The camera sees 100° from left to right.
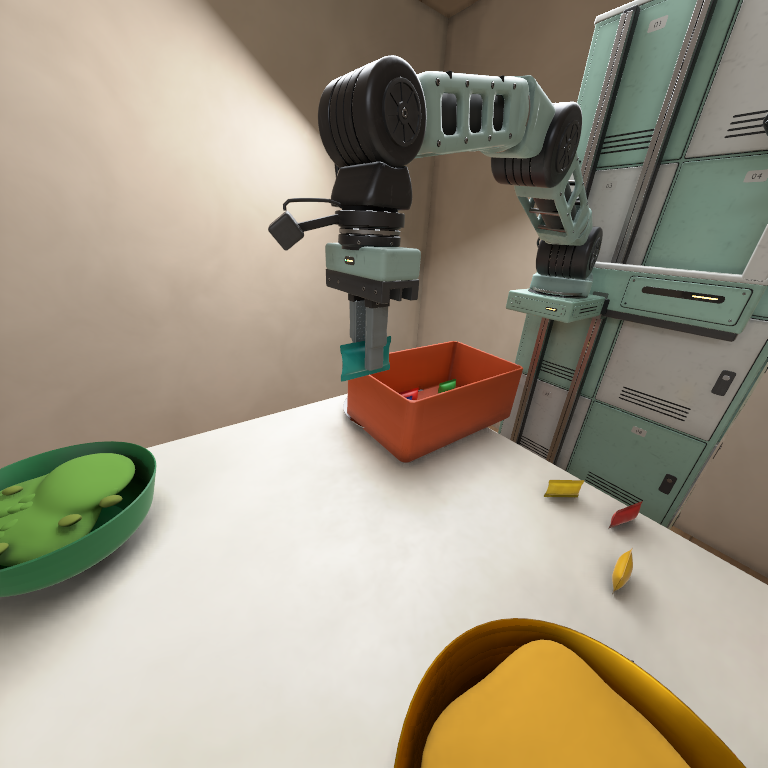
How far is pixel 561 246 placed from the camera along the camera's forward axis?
75.6 cm

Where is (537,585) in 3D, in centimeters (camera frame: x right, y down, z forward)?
(23.2, 30.5, 48.6)

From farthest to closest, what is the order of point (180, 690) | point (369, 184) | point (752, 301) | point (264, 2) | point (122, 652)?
point (264, 2) → point (752, 301) → point (122, 652) → point (180, 690) → point (369, 184)

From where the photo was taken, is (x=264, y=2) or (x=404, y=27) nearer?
(x=264, y=2)

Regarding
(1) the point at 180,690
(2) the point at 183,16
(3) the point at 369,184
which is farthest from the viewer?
(2) the point at 183,16

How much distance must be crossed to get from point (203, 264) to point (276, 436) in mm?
1303

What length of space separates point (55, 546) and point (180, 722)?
0.901 feet

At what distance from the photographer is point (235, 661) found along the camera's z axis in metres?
0.382

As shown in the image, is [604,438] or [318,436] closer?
[318,436]

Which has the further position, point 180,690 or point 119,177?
point 119,177

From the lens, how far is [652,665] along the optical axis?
400 mm

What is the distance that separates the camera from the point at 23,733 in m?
0.321

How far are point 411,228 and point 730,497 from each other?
2265 mm

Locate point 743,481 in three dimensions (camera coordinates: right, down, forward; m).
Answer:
(1.496, 0.406, 1.336)

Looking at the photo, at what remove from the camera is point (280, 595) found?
45.3 cm

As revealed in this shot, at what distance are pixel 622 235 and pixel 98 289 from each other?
198.2 cm

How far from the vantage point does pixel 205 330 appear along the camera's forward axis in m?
1.761

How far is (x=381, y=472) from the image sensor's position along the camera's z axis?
0.697m

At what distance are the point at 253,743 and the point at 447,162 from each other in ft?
8.685

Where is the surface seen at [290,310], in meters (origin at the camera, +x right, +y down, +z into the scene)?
(-0.584, -0.459, 2.006)

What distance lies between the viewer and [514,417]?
3.945 ft

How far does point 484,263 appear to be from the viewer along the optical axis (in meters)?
2.086

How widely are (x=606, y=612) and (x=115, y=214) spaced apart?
2037 mm
